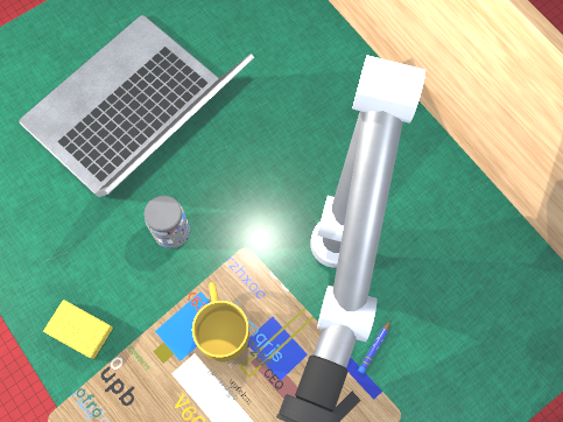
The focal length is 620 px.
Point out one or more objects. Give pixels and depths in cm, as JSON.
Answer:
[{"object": "laptop", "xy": [122, 105], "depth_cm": 109.9}, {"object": "sponge", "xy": [78, 330], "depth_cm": 95.4}, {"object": "pen", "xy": [374, 349], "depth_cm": 97.7}, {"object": "jar", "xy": [167, 222], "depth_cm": 93.8}]

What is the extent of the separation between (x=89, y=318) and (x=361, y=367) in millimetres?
437

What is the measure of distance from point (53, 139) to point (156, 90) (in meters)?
0.201

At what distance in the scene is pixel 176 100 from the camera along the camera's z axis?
43.51 inches

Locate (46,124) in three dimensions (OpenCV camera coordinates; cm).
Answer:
(-41.6, -15.3, 108.4)

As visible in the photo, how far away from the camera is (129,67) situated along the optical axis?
1125mm

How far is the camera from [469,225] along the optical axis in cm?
106.0

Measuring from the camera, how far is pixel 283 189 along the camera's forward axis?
1.071 meters

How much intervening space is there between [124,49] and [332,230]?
0.546 m

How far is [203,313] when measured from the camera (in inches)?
37.21

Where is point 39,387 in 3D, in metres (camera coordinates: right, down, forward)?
(-0.666, 0.485, 1.670)

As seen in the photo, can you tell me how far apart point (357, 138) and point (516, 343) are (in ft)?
1.582

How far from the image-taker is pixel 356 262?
78.3 cm

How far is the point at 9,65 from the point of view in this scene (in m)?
1.132

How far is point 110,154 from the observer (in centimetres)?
106.8
